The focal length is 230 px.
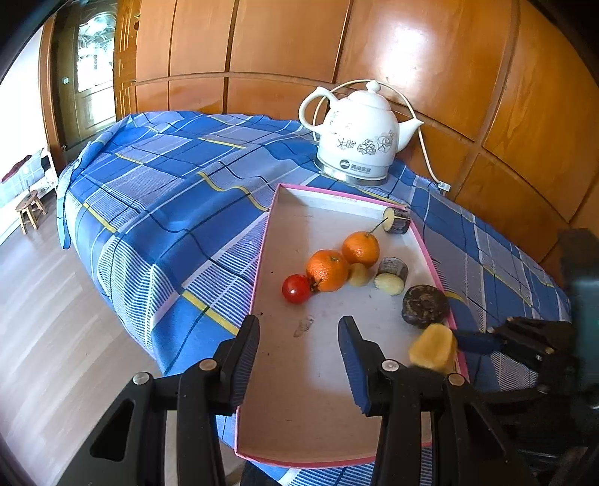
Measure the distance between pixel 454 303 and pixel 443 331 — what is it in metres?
0.086

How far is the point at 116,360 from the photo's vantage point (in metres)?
0.554

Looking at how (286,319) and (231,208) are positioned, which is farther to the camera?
(231,208)

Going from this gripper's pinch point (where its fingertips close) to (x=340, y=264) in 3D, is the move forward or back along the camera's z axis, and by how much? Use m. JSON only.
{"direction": "forward", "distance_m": 0.070}

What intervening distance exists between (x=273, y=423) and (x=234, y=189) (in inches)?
10.77

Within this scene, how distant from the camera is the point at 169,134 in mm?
488

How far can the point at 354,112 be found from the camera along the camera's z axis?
1.044 feet

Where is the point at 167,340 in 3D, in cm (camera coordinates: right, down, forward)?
(-11.3, 6.9, 16.8)

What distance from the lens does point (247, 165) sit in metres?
0.367

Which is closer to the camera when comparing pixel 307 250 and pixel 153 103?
pixel 307 250

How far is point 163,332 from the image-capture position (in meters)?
0.170

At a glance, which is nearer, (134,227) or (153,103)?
(134,227)

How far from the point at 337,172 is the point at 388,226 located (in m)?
0.158

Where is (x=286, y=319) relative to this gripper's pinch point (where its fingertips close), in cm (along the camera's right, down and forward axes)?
(-0.9, 1.5, 6.2)

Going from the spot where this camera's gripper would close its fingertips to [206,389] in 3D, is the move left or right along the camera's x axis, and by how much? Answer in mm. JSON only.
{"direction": "left", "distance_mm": 30}

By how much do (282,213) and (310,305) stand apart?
0.134 metres

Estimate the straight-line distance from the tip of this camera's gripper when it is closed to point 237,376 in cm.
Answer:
6.1

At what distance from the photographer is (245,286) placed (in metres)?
0.206

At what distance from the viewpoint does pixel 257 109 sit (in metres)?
0.598

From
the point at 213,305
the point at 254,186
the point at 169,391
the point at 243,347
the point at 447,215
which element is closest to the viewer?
the point at 169,391

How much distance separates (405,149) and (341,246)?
1.298ft

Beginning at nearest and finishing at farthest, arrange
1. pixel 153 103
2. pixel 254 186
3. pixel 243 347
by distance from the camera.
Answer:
pixel 243 347 < pixel 254 186 < pixel 153 103

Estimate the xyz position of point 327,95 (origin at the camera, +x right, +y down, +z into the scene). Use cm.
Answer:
(5.4, -29.8, 33.4)

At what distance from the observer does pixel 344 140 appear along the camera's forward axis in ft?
1.129

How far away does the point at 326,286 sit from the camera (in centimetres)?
20.1

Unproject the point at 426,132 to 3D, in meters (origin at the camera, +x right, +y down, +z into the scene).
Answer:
(0.304, -0.303, 0.420)

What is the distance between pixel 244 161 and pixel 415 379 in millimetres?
394
